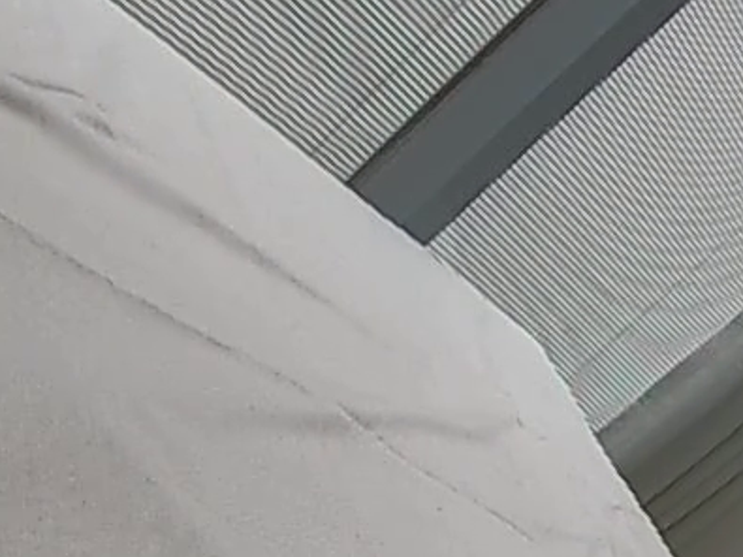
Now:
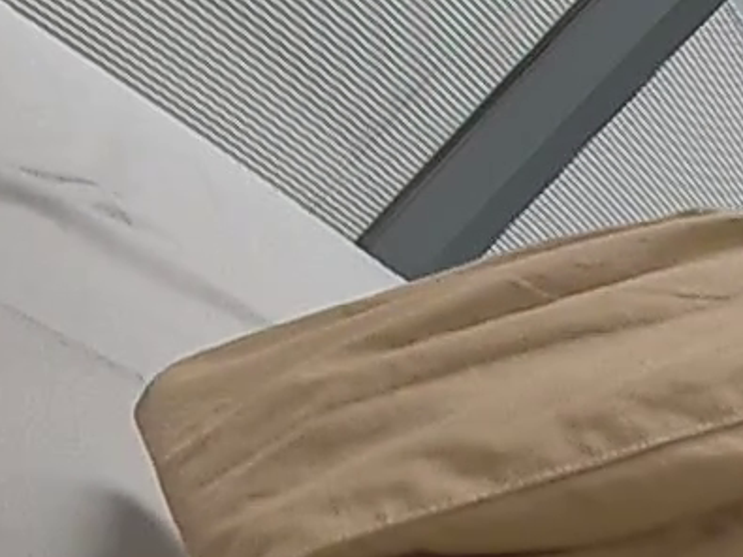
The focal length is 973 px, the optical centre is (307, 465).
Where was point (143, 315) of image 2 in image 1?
[120, 225]
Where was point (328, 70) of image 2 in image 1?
[325, 11]
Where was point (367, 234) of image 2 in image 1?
[356, 175]
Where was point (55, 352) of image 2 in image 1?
[25, 251]
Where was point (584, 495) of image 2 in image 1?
moved
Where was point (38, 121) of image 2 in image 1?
[25, 33]
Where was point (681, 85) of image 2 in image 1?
[682, 50]
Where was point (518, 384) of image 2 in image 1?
moved
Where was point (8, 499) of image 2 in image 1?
out of view
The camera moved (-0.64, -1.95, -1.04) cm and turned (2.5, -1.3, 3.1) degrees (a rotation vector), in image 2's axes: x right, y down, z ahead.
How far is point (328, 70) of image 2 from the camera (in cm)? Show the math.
Same point in image 1: (325, 11)
Lens distortion: too large to triangulate
Depth ≈ 131.5 cm
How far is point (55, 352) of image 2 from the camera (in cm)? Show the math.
Same point in image 1: (25, 251)
Lens distortion: too large to triangulate
Depth ≈ 47.1 cm
